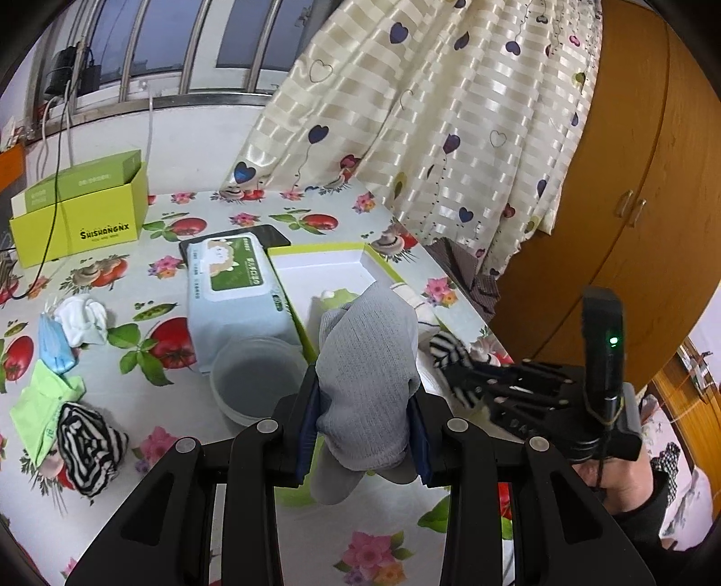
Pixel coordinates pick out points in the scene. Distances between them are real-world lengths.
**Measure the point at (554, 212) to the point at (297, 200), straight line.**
approximately 83.9cm

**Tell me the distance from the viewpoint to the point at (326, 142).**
approximately 49.8cm

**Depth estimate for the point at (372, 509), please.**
approximately 17.0cm

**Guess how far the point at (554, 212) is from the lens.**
approximately 75.1cm

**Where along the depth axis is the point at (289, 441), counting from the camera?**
approximately 7.3cm

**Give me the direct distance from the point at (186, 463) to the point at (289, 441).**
approximately 3.2cm

